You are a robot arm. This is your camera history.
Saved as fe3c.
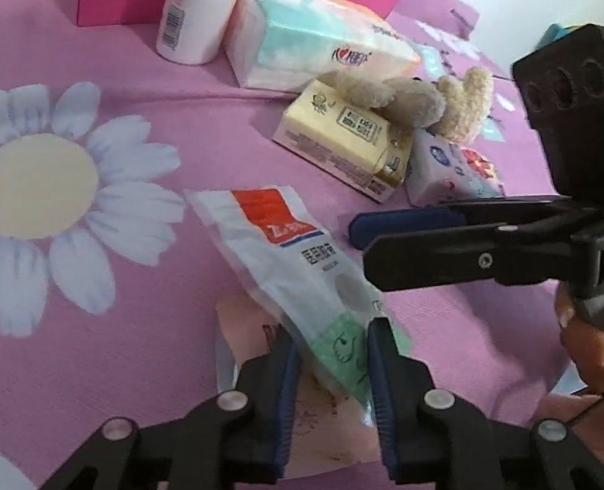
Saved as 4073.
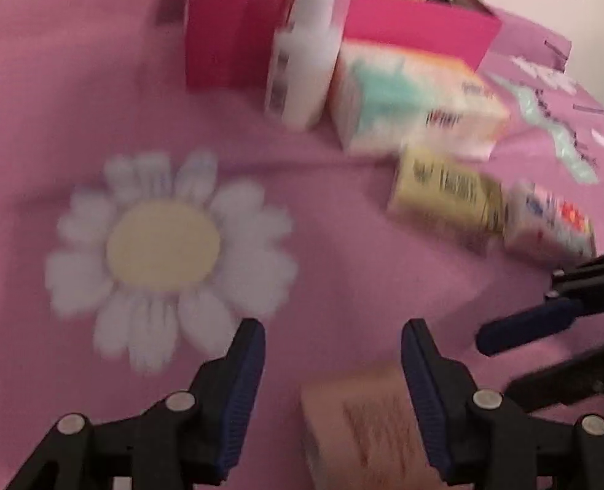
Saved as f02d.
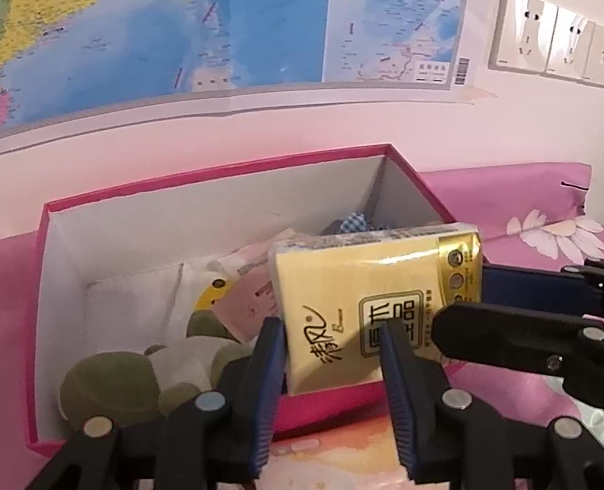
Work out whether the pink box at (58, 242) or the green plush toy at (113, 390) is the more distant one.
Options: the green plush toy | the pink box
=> the pink box
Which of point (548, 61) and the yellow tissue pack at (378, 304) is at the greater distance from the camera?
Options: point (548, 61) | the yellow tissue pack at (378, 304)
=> point (548, 61)
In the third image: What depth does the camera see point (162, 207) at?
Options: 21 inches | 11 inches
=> 11 inches
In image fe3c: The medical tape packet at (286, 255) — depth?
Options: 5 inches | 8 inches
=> 5 inches
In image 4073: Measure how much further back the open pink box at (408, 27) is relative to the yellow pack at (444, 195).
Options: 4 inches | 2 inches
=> 2 inches
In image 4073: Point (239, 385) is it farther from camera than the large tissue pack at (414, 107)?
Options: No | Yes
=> No
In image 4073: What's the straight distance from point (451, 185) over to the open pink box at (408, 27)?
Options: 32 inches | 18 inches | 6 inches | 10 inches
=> 6 inches
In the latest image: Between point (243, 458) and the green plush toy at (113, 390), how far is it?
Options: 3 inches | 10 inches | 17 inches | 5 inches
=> 5 inches
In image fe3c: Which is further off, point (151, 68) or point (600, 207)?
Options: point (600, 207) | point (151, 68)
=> point (151, 68)
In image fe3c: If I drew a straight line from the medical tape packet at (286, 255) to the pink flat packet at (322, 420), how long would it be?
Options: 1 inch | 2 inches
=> 2 inches
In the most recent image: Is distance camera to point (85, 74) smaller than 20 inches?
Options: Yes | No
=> Yes
